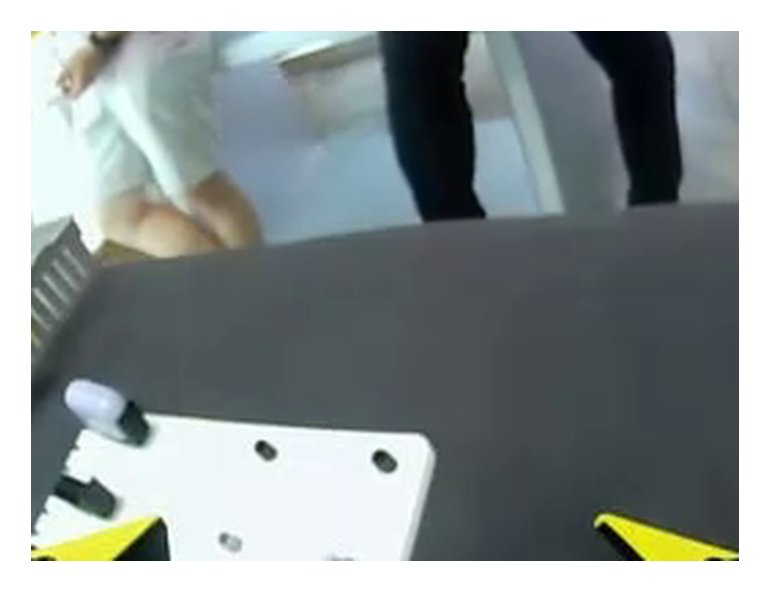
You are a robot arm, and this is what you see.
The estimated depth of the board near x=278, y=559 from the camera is 28 cm.
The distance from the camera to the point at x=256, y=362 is 41 cm.
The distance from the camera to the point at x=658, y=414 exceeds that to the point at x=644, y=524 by 3 cm.
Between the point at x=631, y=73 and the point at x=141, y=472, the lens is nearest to the point at x=141, y=472.
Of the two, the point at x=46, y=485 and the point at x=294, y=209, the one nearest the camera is the point at x=46, y=485.
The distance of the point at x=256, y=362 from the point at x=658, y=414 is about 27 cm.
